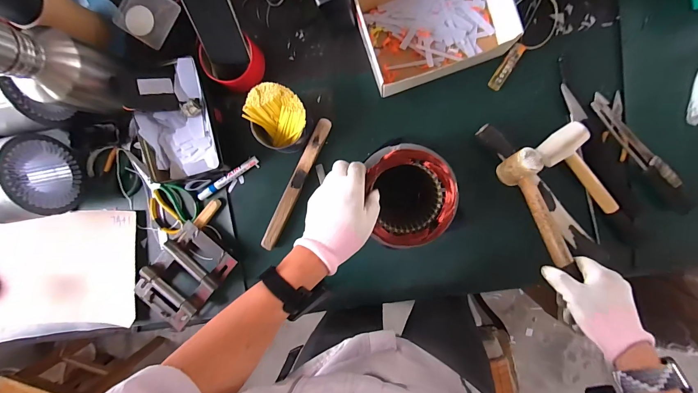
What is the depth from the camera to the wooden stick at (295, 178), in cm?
62.1
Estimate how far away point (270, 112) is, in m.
0.523
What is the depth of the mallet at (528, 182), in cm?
47.4
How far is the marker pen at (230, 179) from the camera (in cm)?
63.3
